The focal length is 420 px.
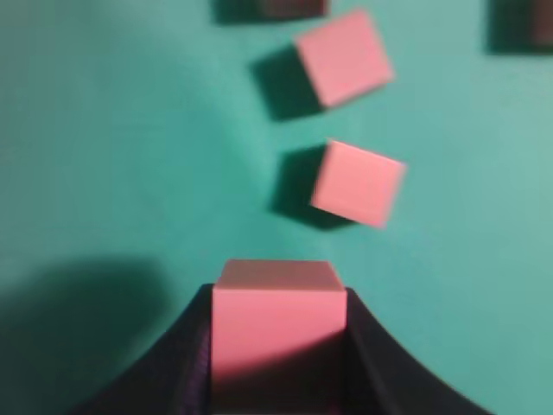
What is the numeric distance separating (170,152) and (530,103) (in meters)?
0.171

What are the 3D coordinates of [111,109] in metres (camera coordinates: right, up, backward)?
(-0.082, 0.041, -0.210)

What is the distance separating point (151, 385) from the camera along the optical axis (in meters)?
0.072

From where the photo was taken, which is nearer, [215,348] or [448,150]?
[215,348]

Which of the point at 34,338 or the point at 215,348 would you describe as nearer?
the point at 215,348

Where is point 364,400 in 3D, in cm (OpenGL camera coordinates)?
(1.5, -3.6, -7.4)

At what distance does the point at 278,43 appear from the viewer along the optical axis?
202mm

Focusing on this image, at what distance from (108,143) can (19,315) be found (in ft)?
0.343

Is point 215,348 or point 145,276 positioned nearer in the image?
point 215,348

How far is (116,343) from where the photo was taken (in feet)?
0.729

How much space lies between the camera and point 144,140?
0.691 feet

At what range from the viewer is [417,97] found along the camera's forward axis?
20.0cm

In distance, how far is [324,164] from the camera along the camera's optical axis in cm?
17.7

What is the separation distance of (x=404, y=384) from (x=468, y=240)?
0.149 metres

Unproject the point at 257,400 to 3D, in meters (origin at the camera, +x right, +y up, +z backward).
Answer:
(-0.005, -0.046, -0.094)

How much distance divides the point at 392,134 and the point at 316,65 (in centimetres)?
5.5

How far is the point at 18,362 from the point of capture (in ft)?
0.754

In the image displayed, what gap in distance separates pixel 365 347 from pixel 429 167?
13.7 cm

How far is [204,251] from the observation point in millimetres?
213

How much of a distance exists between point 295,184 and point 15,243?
147mm

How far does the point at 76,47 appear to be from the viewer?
0.682 feet
